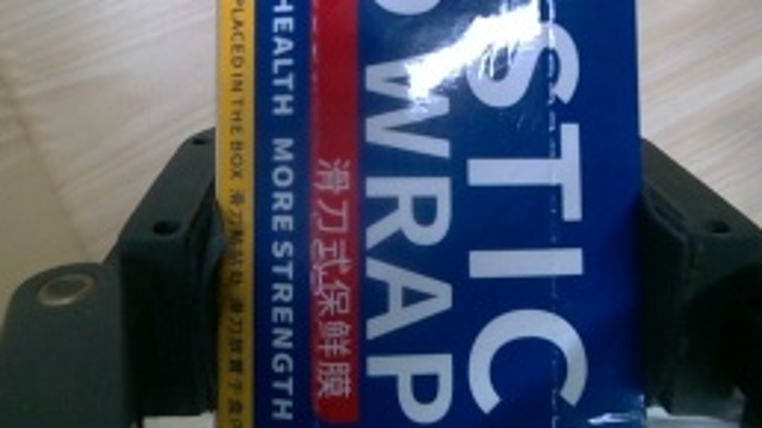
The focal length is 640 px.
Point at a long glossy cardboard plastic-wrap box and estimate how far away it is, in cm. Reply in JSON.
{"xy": [429, 172], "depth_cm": 8.0}
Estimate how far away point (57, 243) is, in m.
0.277
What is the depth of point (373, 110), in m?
0.081
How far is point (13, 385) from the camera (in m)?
0.054
